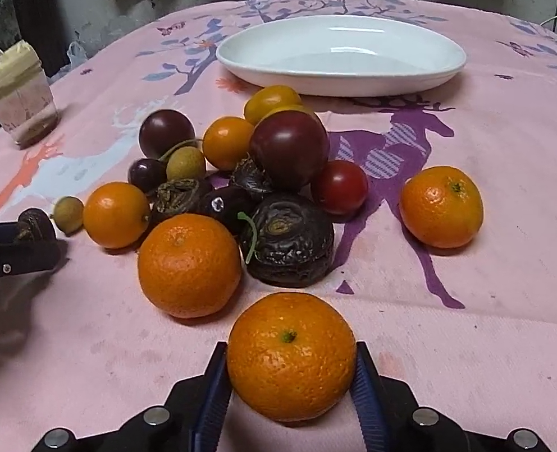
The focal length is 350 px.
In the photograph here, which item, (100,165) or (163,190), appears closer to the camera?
(163,190)

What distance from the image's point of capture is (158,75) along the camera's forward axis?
39.6cm

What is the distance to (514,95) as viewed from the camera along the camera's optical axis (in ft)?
0.889

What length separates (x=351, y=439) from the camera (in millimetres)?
102

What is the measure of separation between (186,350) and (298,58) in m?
0.337

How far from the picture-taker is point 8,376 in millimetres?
130

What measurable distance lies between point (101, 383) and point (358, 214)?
0.153m

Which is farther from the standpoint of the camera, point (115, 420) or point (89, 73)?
point (89, 73)

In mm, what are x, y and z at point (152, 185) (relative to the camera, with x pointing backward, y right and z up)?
(-208, -80, 27)

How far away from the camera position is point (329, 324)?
4.18 inches

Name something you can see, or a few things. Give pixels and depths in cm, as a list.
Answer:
- single dish (340, 54): 36.0 cm

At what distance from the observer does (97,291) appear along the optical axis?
16.5cm

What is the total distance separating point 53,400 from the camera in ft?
0.395

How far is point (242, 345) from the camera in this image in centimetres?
10.5

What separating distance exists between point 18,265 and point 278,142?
150 mm

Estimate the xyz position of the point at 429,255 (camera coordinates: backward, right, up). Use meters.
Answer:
(-0.158, 0.074, -0.013)

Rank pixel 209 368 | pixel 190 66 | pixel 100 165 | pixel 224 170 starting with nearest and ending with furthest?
pixel 209 368 → pixel 224 170 → pixel 100 165 → pixel 190 66

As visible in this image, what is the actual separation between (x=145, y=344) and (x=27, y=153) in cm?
33.4
